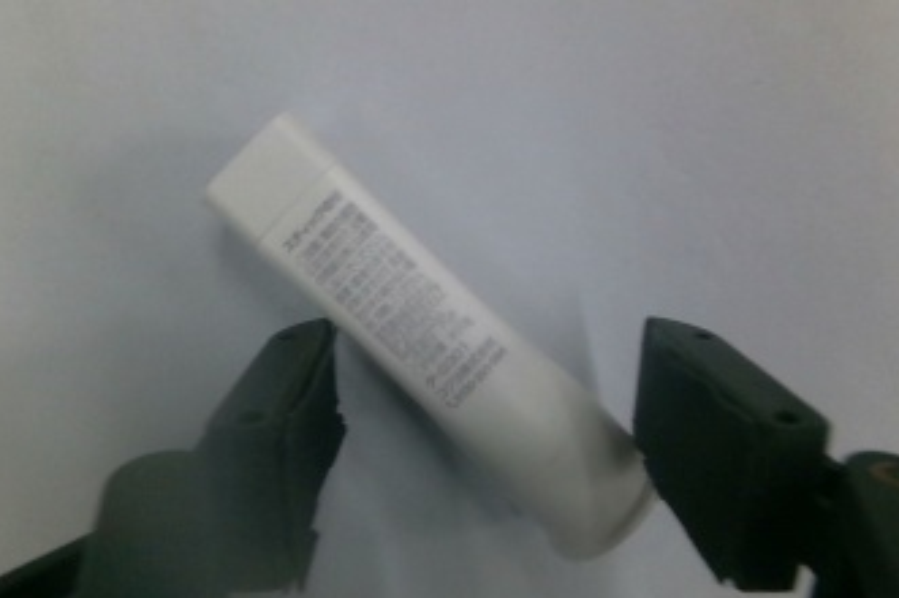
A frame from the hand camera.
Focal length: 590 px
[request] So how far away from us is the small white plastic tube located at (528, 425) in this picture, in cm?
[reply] 9.8 centimetres
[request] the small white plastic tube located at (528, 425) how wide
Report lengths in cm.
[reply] 1.8 centimetres
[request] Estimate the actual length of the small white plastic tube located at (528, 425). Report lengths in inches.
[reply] 3.5 inches
